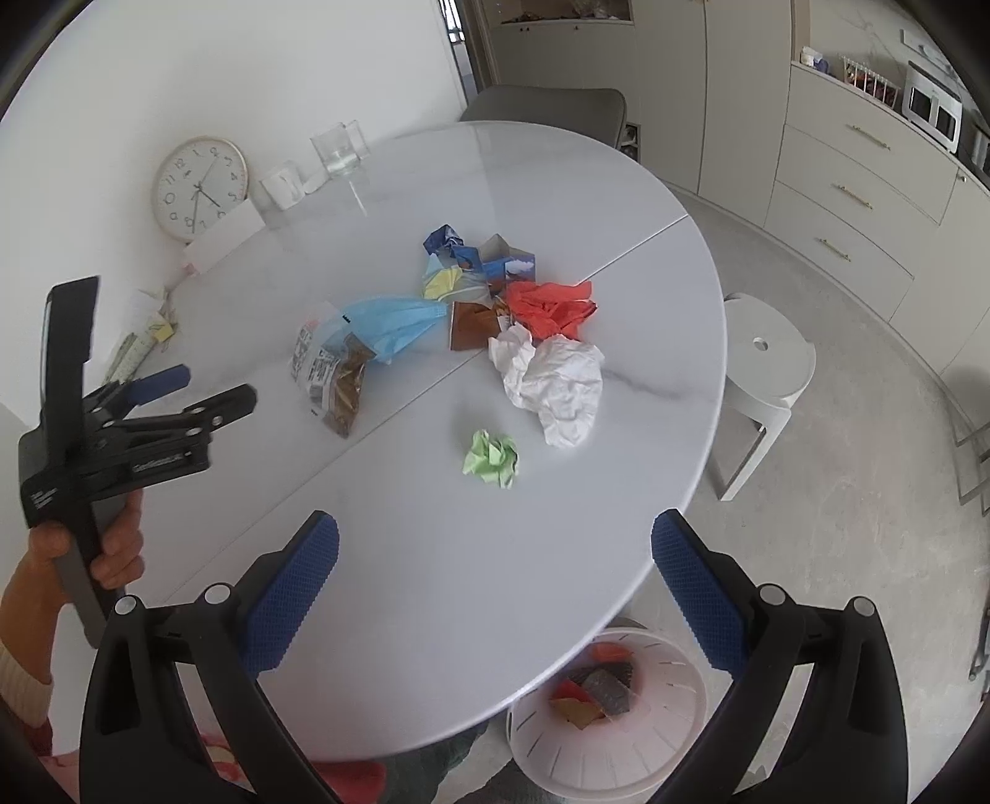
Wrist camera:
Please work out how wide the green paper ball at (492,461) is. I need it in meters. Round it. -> 0.04 meters
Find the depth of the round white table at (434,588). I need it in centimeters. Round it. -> 25 centimeters
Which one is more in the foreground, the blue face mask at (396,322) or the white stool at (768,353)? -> the blue face mask
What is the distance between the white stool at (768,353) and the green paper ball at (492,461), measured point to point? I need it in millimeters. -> 693 millimeters
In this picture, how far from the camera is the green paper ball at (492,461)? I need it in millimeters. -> 270 millimeters
